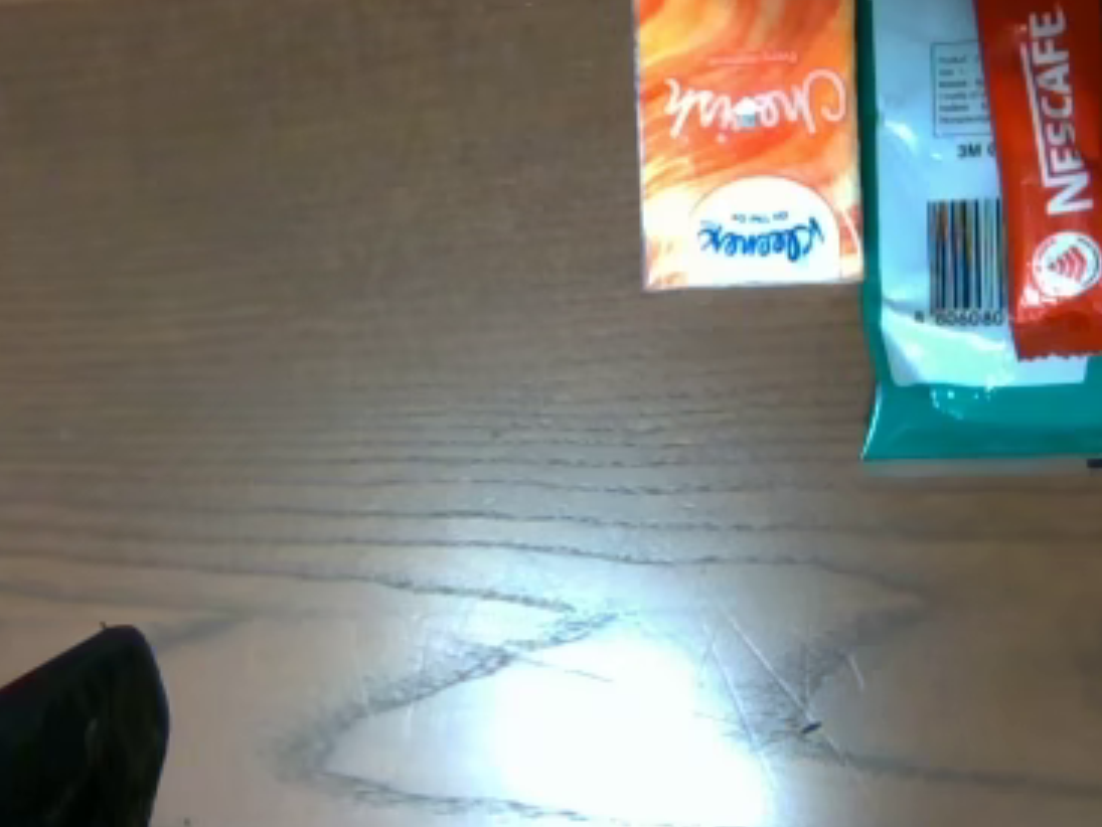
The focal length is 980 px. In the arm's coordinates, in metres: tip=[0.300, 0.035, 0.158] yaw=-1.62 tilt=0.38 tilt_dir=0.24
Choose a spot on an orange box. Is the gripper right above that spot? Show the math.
Orange box: pixel (744, 31)
Where the gripper would land: (705, 428)
Error right in the image ≈ 0.009 m
Error up in the image ≈ 0.097 m
Image right, in the arm's axes = (cos(yaw), sin(yaw)) = (cos(-1.62), sin(-1.62)) = (-0.049, -0.999)
Image up, in the arm's axes = (-sin(yaw), cos(yaw)) = (0.999, -0.049)
Move = error right · image right + error up · image up = 0.009 · (-0.049, -0.999) + 0.097 · (0.999, -0.049) = (0.096, -0.014) m
New position = tip + move = (0.300, 0.035) + (0.096, -0.014) = (0.396, 0.021) m
Distance to move = √(0.096² + (-0.014)²) = 0.097 m
Lined up (within 0.02 m)? 0.097 ≥ 0.02, so no
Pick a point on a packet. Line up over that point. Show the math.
Packet: pixel (1085, 312)
Where the gripper would land: (705, 428)
Error right in the image ≈ 0.088 m
Error up in the image ≈ 0.033 m
Image right, in the arm's axes = (cos(yaw), sin(yaw)) = (cos(-1.62), sin(-1.62)) = (-0.049, -0.999)
Image up, in the arm's axes = (-sin(yaw), cos(yaw)) = (0.999, -0.049)
Move = error right · image right + error up · image up = 0.088 · (-0.049, -0.999) + 0.033 · (0.999, -0.049) = (0.029, -0.090) m
New position = tip + move = (0.300, 0.035) + (0.029, -0.090) = (0.329, -0.055) m
Distance to move = √(0.029² + (-0.090)²) = 0.095 m
Lined up before moving (within 0.02 m)? 0.095 ≥ 0.02, so no
